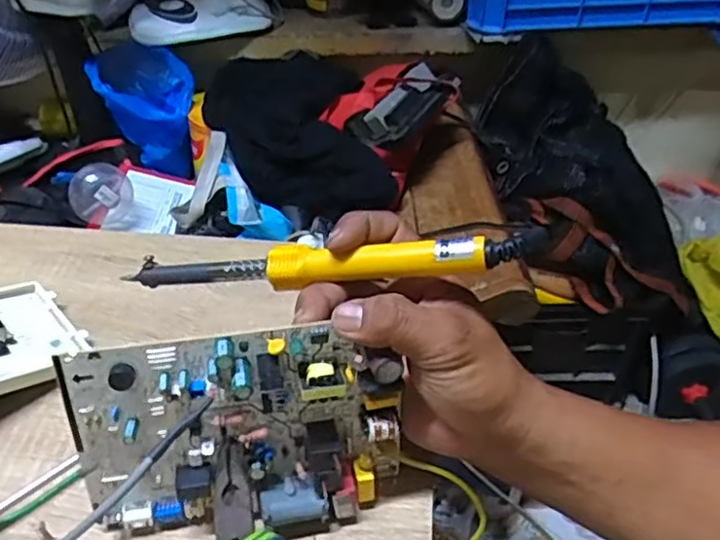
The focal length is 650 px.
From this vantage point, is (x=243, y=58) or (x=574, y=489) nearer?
(x=574, y=489)

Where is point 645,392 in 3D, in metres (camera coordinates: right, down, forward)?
(0.568, 0.244, 1.323)

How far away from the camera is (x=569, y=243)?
111.3 centimetres

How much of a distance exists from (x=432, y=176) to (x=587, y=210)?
27.4 centimetres

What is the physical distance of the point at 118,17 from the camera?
1201 mm

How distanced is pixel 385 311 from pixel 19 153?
3.360 ft

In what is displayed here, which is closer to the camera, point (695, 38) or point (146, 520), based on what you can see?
point (146, 520)

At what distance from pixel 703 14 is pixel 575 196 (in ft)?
1.480

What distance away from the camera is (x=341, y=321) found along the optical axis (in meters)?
0.324

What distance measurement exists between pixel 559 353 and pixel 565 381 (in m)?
0.080

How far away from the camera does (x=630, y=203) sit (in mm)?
1203

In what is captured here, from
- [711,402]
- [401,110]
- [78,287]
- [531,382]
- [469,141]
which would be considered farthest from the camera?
[711,402]

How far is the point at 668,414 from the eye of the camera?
1.282 metres

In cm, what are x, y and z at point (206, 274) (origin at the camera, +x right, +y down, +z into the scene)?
(-9.0, 0.3, 37.9)

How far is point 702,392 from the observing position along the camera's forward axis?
1.240 metres

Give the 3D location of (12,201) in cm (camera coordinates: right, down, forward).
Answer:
(-56.9, -11.2, 104.2)

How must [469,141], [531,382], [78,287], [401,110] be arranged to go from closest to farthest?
[531,382]
[78,287]
[401,110]
[469,141]

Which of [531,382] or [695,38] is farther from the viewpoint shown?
[695,38]

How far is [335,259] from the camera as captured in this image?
1.140ft

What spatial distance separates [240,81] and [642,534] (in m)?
0.936

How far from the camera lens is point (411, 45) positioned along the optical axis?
1.241m

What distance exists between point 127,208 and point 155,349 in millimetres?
788

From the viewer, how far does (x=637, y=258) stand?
1180mm
